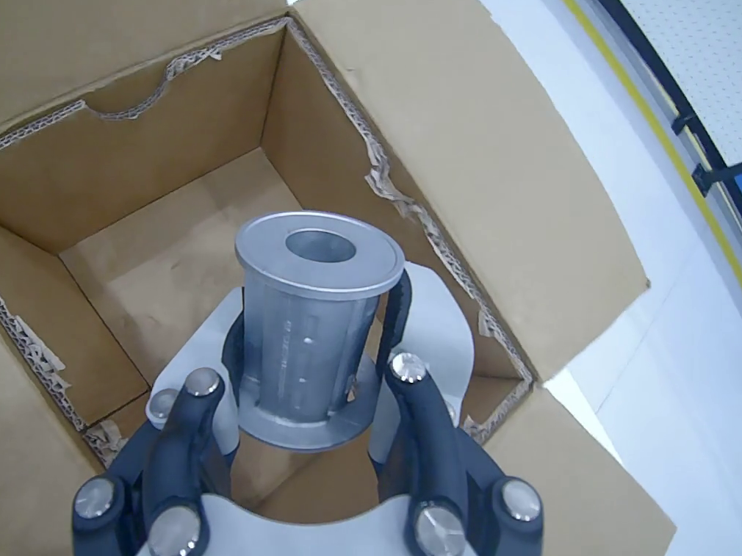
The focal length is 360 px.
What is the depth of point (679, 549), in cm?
129.0
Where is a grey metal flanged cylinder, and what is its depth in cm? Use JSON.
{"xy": [305, 342], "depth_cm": 9.7}
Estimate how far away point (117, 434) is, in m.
0.206
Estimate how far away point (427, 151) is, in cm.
23.1
